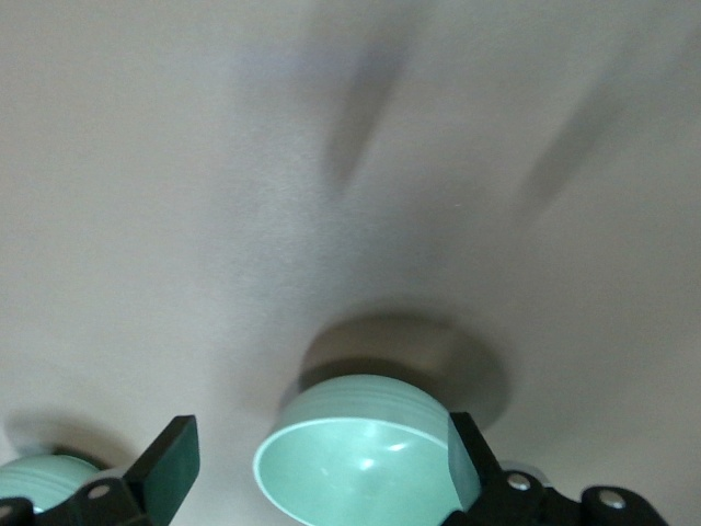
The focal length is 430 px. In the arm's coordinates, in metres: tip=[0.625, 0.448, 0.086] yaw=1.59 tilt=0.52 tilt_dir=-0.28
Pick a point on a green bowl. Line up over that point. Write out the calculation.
Green bowl: at (354, 455)
Where the gripper would land: (357, 283)
Error right in the picture ≈ 0.000 m
Error up in the picture ≈ -0.143 m
Picture right, in the arm's axes = (cos(yaw), sin(yaw)) = (cos(1.59), sin(1.59)) = (-0.019, 1.000)
Picture up, in the arm's axes = (-sin(yaw), cos(yaw)) = (-1.000, -0.019)
Move = error right × picture right + error up × picture up = 0.000 × (-0.019, 1.000) + (-0.143) × (-1.000, -0.019) = (0.143, 0.003) m
New position = tip + move = (0.625, 0.448) + (0.143, 0.003) = (0.768, 0.451) m
Distance to move = √(0.143² + 0.003²) = 0.143 m
Lined up before the move (within 0.02 m)? 0.143 ≥ 0.02, so no
